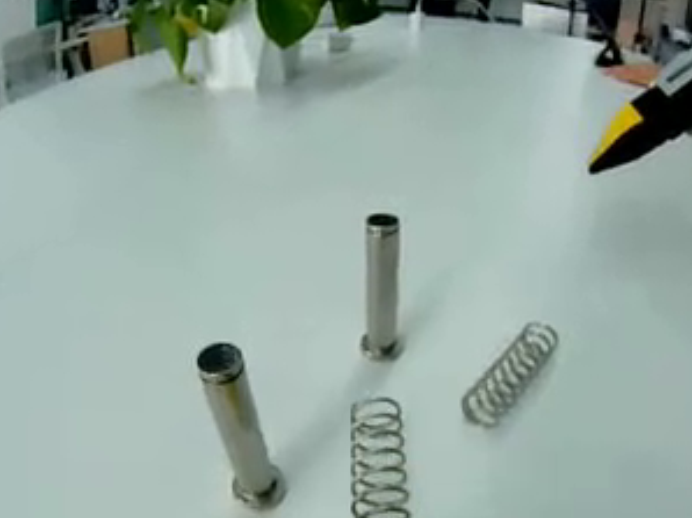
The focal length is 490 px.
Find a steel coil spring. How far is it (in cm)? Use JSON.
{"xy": [379, 444], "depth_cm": 16.5}
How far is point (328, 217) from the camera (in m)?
0.291
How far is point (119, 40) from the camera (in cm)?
336.0
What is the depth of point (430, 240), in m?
0.269
